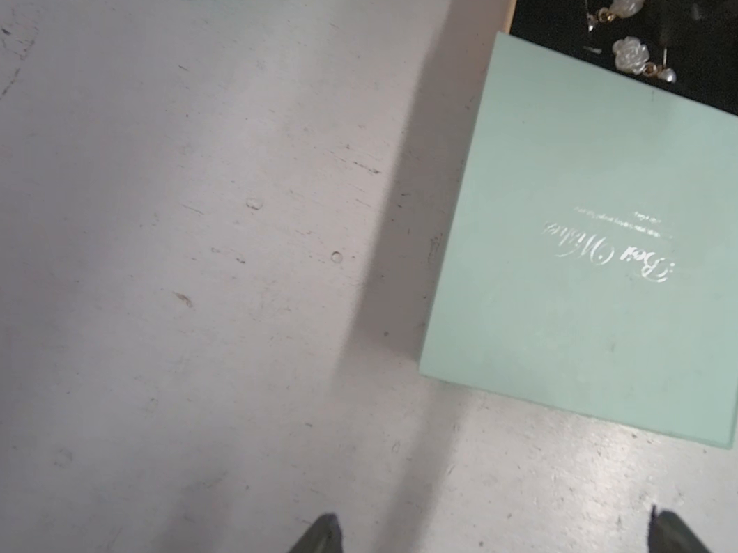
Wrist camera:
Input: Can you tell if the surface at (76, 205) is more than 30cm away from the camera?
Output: No
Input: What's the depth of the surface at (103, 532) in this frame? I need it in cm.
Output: 15cm
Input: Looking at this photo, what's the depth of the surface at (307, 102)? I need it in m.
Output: 0.15m
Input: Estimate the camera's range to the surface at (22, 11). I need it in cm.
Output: 16cm
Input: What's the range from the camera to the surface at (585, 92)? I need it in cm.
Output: 12cm
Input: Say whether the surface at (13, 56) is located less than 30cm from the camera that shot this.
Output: Yes
